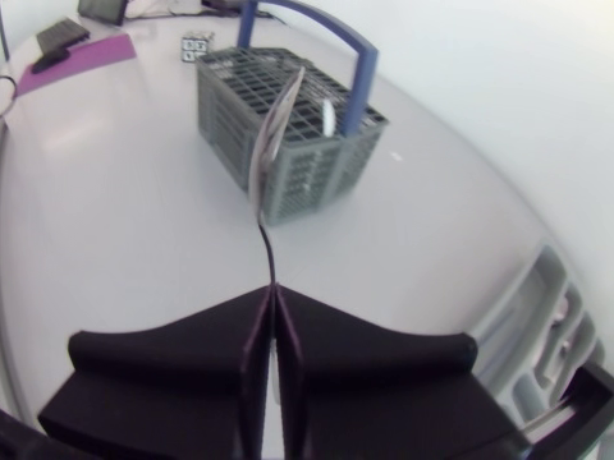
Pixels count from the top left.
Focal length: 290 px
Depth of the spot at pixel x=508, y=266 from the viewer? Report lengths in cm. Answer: ~39.5 centimeters
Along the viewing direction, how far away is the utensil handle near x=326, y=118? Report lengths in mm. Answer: ~247 millimeters
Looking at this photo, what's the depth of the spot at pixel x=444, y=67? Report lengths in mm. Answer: ~565 millimeters
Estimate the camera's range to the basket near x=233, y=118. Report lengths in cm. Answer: ~29.2 centimeters
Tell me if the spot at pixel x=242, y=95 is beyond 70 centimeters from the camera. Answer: No
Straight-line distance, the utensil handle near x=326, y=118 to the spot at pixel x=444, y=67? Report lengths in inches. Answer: ~21.1 inches
